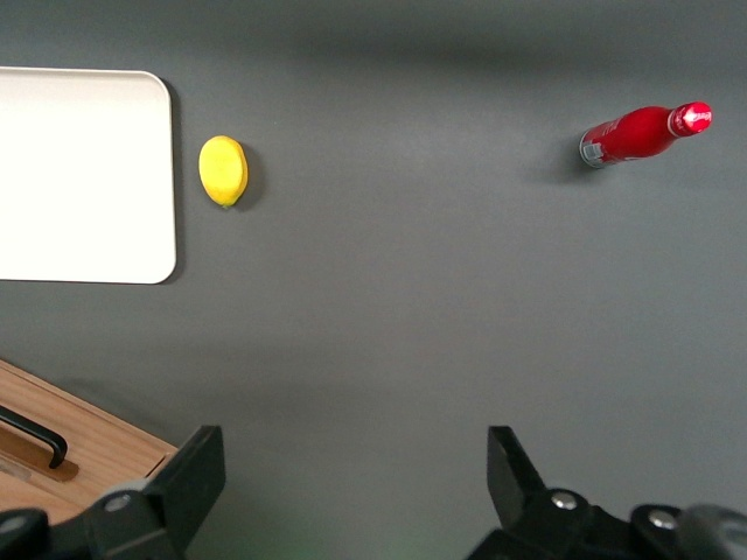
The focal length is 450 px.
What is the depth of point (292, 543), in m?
0.662
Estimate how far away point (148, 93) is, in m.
0.571
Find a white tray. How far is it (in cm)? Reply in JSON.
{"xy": [86, 174], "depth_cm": 58.4}
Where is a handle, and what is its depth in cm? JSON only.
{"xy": [8, 417], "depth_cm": 49.1}
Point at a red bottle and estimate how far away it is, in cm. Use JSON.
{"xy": [647, 131], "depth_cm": 44.7}
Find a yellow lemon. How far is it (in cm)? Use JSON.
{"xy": [224, 169], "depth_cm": 54.8}
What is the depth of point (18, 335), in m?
0.614
